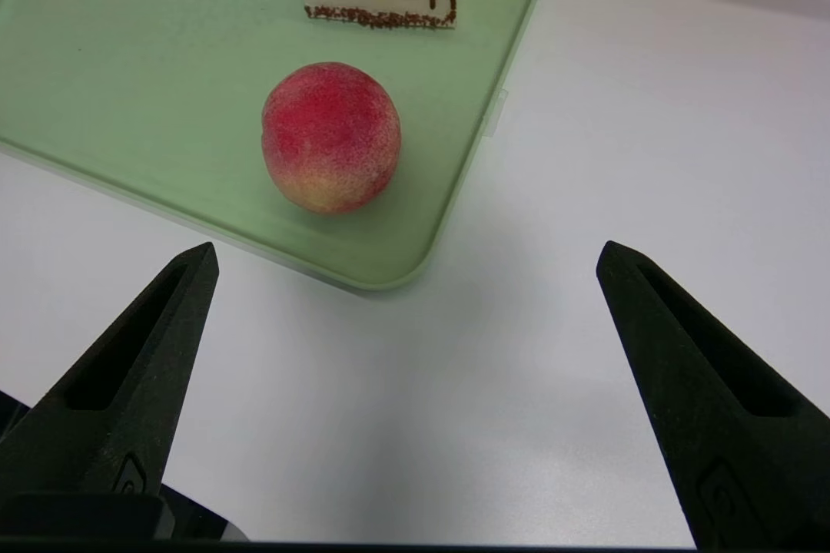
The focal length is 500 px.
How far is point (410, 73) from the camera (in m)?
0.30
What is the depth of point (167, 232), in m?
0.31
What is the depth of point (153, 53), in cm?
33.9
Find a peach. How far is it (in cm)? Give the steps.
Location: (330, 137)
Edge pixels: (332, 62), (332, 214)
Apparent span = 214 - 62 = 152 px
Physical span: about 7.3 cm
Depth = focal length * physical span / apparent span = 500 * 7.3 / 152 = 24.0 cm
